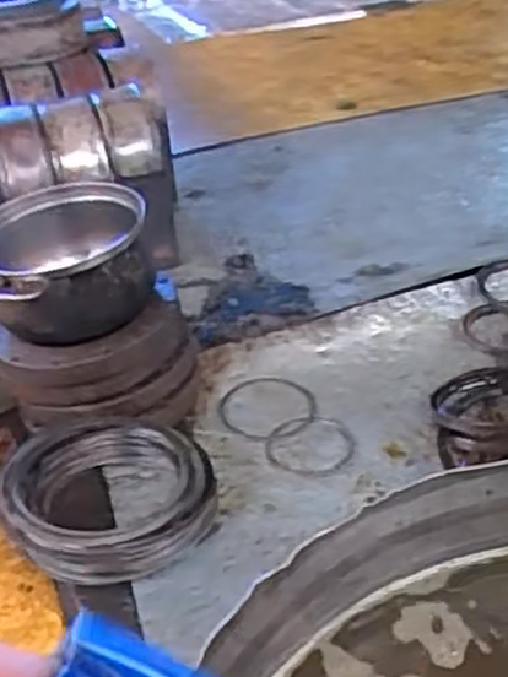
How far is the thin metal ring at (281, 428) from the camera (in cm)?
118.1
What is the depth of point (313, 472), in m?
1.11
